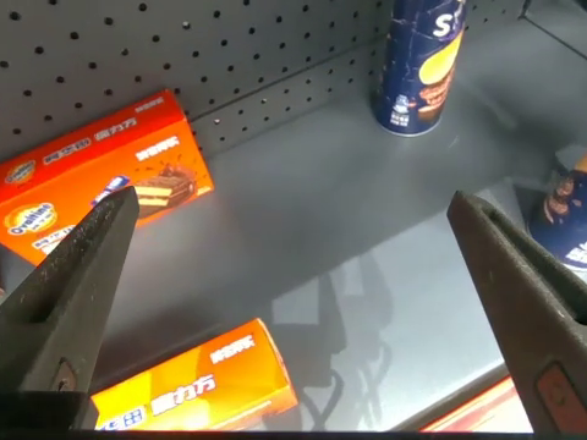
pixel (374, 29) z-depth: 39 centimetres
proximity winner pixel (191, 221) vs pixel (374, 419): pixel (374, 419)
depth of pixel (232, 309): 33 centimetres
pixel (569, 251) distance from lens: 32 centimetres
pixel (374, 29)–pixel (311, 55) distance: 7 centimetres
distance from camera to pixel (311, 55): 38 centimetres
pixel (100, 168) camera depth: 30 centimetres
